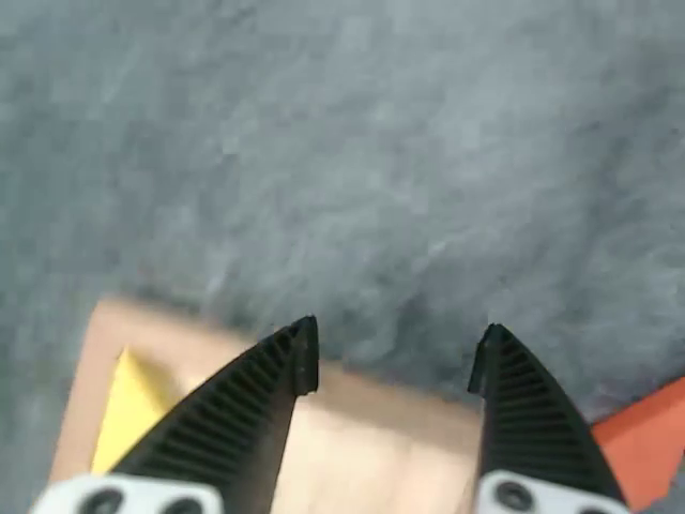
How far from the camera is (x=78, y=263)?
127 mm

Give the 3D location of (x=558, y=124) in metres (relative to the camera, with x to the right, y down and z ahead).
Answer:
(0.058, -0.033, 0.128)

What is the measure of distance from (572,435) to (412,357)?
51 millimetres

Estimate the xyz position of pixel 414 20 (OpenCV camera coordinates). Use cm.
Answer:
(1.9, -5.8, 12.3)

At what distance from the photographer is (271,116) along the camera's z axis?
124 millimetres

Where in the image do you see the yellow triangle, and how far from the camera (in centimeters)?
(128, 413), 13.1 centimeters

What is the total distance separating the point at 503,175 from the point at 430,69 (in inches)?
1.33

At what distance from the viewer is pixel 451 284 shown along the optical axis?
5.21 inches

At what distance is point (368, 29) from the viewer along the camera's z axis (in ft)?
0.403

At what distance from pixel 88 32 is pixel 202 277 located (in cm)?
6.6

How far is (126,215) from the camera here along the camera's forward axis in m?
0.125

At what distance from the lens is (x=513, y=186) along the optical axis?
0.131 meters

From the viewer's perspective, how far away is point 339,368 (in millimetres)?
133

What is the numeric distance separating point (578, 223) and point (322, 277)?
0.233 ft

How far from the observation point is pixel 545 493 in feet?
0.236
